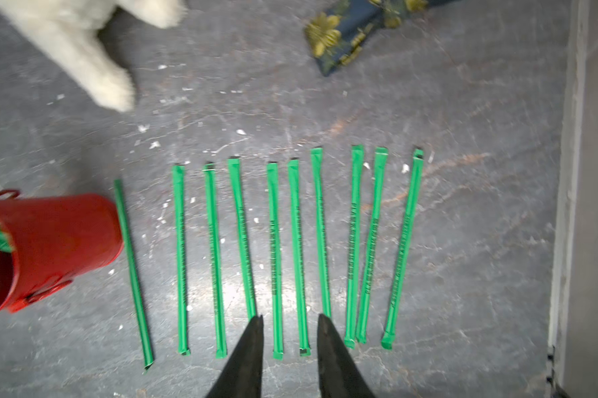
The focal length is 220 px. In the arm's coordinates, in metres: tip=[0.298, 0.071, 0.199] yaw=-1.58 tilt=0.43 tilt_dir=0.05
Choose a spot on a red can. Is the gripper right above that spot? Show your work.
Red can: at (63, 232)
Where the gripper would land: (299, 235)
Offset right in the picture ≈ -0.238 m
Offset up in the picture ≈ 0.013 m
Picture right, in the arm's axes = (cos(yaw), sin(yaw)) = (cos(-1.58), sin(-1.58)) = (-0.009, -1.000)
Picture up, in the arm's axes = (-sin(yaw), cos(yaw)) = (1.000, -0.009)
Move = offset right · picture right + offset up · picture up = -0.238 · (-0.009, -1.000) + 0.013 · (1.000, -0.009) = (0.015, 0.238) m
Target = tip + move = (0.298, 0.071) + (0.015, 0.238) = (0.313, 0.309) m
Distance to move = √(0.015² + 0.238²) = 0.238 m
Lined up (within 0.02 m)? 0.238 ≥ 0.02, so no
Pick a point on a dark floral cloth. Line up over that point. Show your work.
Dark floral cloth: at (337, 32)
Where the gripper would land: (299, 235)
Offset right in the picture ≈ 0.041 m
Offset up in the picture ≈ 0.215 m
Picture right, in the arm's axes = (cos(yaw), sin(yaw)) = (cos(-1.58), sin(-1.58)) = (-0.009, -1.000)
Picture up, in the arm's axes = (-sin(yaw), cos(yaw)) = (1.000, -0.009)
Move = offset right · picture right + offset up · picture up = 0.041 · (-0.009, -1.000) + 0.215 · (1.000, -0.009) = (0.215, -0.043) m
Target = tip + move = (0.298, 0.071) + (0.215, -0.043) = (0.513, 0.028) m
Distance to move = √(0.215² + (-0.043)²) = 0.219 m
Lined up before moving (within 0.02 m)? 0.219 ≥ 0.02, so no
